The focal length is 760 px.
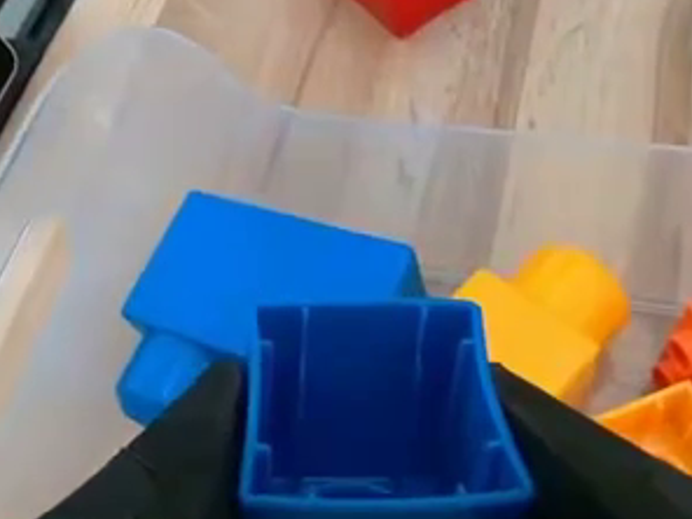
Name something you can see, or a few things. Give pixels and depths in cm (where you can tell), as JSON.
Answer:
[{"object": "small blue brick", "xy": [377, 447], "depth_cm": 10.7}, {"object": "larger blue brick", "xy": [248, 284], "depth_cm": 17.7}, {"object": "clear box", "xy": [82, 167]}]

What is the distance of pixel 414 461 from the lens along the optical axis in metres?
0.108

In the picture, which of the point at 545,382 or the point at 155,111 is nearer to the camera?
the point at 545,382

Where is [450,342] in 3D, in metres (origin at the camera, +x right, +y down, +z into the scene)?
(0.014, 0.011, 0.102)

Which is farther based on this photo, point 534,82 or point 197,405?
point 534,82

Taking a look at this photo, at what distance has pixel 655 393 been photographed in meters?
0.153

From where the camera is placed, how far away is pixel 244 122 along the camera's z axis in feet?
0.827

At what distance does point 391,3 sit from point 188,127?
79 millimetres

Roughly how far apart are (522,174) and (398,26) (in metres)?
0.069

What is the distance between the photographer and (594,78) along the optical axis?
0.233m

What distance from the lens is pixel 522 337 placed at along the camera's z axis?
0.160 metres

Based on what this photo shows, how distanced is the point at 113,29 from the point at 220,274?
0.156 meters

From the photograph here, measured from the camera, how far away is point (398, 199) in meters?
0.225

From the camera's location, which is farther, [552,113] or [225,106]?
[225,106]

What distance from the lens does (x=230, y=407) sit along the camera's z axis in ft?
0.284

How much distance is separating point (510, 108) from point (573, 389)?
0.346 ft

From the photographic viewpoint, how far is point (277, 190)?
9.28 inches

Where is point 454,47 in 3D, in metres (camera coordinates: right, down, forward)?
(0.035, -0.069, 0.250)
